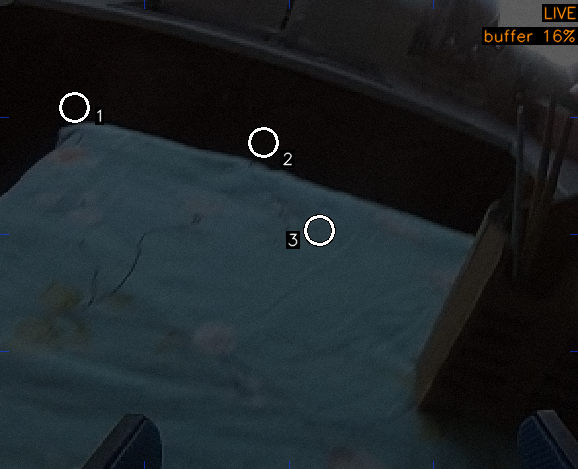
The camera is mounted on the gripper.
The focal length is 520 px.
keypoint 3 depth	21.5 inches
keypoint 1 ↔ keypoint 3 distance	41.5 inches
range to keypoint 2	53.1 inches
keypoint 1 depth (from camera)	51.8 inches
